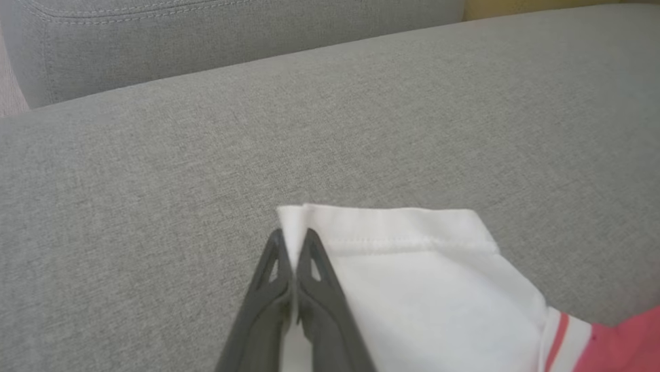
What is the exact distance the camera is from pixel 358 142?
0.19m

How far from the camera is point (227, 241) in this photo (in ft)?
0.46

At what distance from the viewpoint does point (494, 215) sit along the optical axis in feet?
0.58

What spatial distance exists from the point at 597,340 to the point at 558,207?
0.07 meters

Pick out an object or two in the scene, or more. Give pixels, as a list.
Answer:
- white sleeve (435, 305)

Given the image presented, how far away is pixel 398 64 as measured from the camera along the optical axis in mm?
247

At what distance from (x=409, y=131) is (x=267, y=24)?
0.724ft

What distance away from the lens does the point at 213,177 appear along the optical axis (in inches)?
6.27

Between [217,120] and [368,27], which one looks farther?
[368,27]

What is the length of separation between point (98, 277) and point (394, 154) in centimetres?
15.5

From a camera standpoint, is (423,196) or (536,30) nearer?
(423,196)

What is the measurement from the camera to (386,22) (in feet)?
1.38

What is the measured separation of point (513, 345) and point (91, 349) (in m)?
0.16

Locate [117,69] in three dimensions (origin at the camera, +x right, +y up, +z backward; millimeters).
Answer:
(-192, 106, -285)

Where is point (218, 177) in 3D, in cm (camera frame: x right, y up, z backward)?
(-5.5, 0.5, -16.0)

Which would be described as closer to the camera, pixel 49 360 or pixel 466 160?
pixel 49 360

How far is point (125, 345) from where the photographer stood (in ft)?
0.36

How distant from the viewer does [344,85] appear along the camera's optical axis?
0.725 ft
